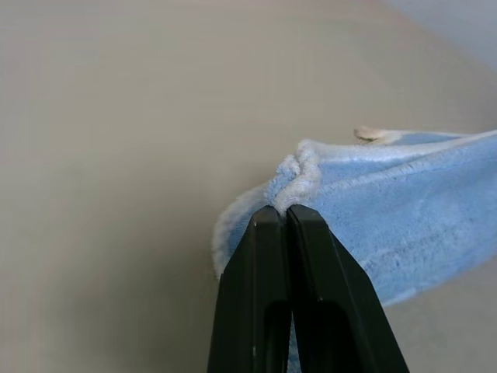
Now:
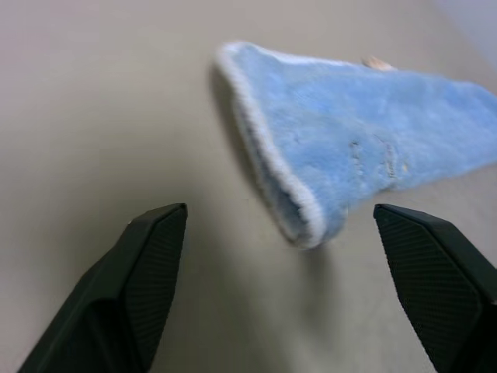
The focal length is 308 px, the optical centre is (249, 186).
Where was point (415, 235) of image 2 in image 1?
on the gripper
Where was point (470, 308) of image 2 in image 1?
on the gripper
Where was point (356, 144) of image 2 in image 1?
moved
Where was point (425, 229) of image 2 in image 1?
on the gripper
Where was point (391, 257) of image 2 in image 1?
on the gripper
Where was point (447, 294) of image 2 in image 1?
on the gripper
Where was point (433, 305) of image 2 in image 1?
on the gripper
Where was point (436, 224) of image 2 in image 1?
on the gripper
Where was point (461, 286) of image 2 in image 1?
on the gripper
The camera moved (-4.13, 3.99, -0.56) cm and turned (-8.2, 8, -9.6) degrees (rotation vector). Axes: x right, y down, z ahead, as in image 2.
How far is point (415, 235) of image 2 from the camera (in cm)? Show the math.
Same point in image 1: it moves with the camera, so can't triangulate
Estimated depth: about 8.0 cm
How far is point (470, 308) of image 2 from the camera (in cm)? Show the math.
Same point in image 1: it moves with the camera, so can't triangulate
Estimated depth: about 6.0 cm
